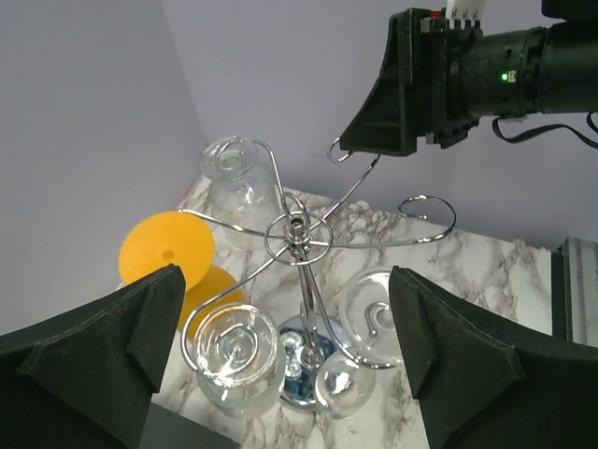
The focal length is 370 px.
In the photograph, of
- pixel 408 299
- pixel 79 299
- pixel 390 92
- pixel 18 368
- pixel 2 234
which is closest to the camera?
pixel 18 368

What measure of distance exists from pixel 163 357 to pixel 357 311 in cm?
14.4

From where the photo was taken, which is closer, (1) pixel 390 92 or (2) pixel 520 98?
(2) pixel 520 98

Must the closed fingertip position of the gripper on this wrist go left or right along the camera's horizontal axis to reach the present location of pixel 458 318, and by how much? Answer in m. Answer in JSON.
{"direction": "right", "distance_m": 0.045}

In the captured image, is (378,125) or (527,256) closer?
(378,125)

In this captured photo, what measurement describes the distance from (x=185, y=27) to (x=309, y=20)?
229mm

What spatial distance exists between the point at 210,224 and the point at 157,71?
293 mm

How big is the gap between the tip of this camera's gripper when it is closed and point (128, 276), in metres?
0.182

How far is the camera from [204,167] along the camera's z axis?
1.117ft

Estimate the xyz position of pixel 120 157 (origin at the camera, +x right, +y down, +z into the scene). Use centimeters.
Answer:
(-30.4, -11.9, 60.7)

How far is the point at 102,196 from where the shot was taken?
0.592 m

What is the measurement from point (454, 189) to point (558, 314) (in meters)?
0.262

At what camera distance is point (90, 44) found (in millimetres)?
505

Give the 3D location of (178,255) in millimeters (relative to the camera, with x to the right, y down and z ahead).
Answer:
(-97, 21, 287)

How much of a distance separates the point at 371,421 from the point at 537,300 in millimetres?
340

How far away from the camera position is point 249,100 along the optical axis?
2.266 feet

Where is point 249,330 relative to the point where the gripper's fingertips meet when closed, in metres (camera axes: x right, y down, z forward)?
(-0.028, 0.048, 0.093)

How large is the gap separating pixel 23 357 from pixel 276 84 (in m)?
0.638

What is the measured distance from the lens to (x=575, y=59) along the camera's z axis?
0.691 ft

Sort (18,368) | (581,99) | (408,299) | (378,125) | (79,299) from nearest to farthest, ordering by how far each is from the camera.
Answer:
(18,368)
(408,299)
(581,99)
(378,125)
(79,299)

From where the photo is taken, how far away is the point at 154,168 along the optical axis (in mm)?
691

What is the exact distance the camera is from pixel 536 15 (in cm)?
42.2

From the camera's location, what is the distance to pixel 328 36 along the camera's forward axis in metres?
0.540

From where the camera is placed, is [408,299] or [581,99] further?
[581,99]

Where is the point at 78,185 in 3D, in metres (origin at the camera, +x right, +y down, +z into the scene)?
(-0.335, -0.065, 0.546)

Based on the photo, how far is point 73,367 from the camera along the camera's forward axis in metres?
0.079

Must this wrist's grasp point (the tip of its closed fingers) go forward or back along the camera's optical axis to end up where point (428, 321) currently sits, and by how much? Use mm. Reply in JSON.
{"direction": "back", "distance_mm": 41}
